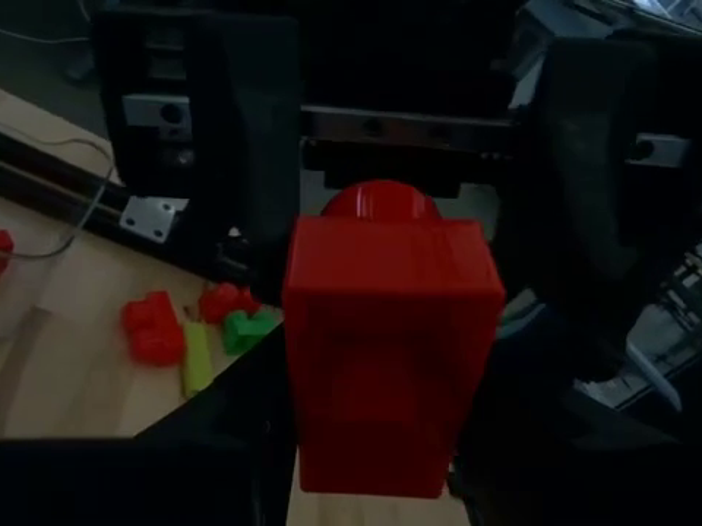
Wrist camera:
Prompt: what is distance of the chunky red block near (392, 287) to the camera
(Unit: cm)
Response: 6.6 cm

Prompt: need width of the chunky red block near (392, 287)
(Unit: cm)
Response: 3.1 cm

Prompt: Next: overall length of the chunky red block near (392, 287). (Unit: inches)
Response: 2.4 in

